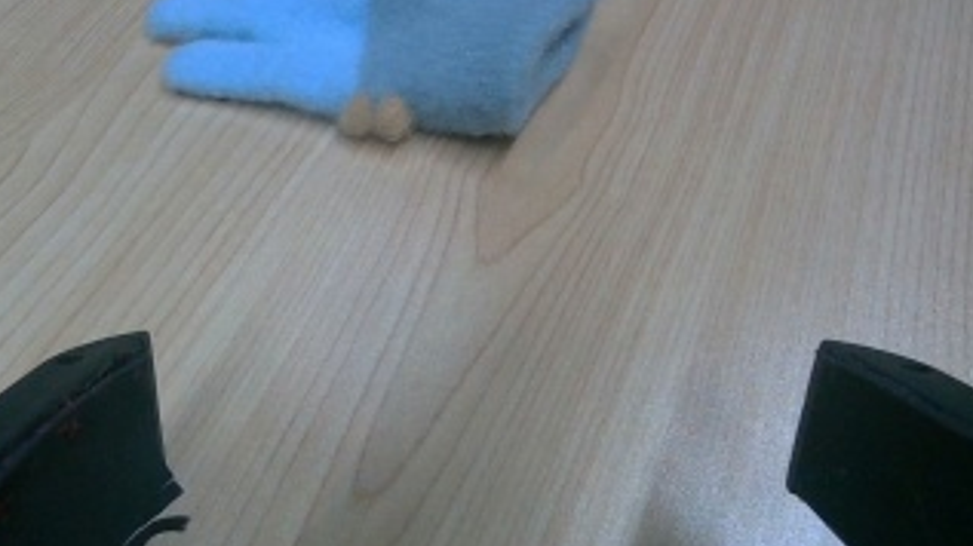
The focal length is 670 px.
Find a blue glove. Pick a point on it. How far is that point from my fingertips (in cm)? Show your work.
Where the fingertips would meet: at (471, 385), depth ~ 11.4 cm
Blue glove: at (394, 53), depth ~ 16.7 cm
Ahead = object depth - fingertip depth = 16.7 - 11.4 = 5.3 cm
Right of the fingertips ~ -1.5 cm
Down from the fingertips ~ -8.0 cm
Total distance = sqrt(ahead**2 + right**2 + down**2) = sqrt(5.3**2 + (-1.5)**2 + (-8.0)**2) = 9.7 cm
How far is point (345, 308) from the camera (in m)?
0.145
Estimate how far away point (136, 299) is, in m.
0.150
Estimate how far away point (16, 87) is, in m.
0.195
